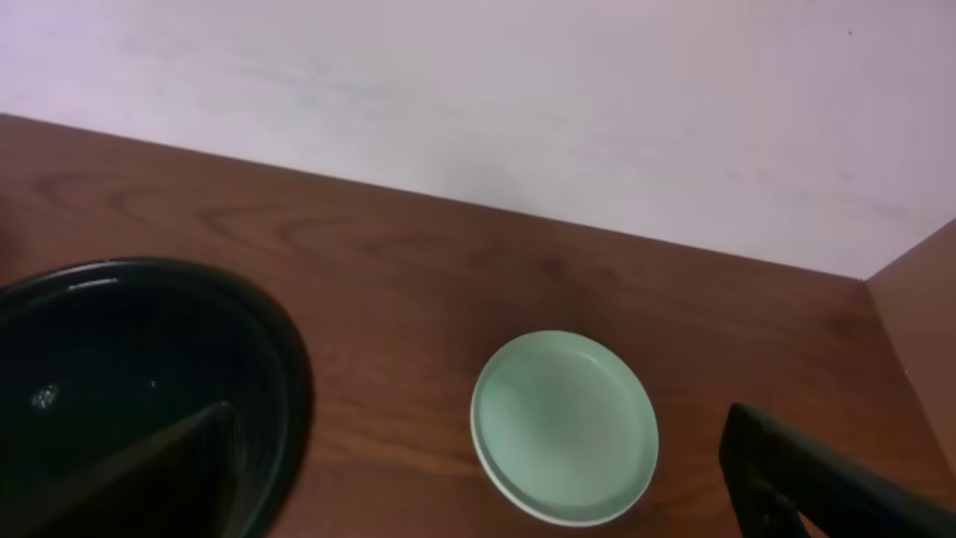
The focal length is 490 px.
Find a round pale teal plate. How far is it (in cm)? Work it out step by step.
Location: (562, 411)
Edge pixels: (492, 357), (636, 501)
Size in the image = √((636 - 492)² + (501 - 357)²) = 204 px
Physical size ≈ 18.8 cm
Distance = focal length · physical size / size in the image = 490 · 18.8 / 204 = 45.2 cm
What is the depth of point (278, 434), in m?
0.445
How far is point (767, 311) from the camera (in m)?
0.628
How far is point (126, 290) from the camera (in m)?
0.500
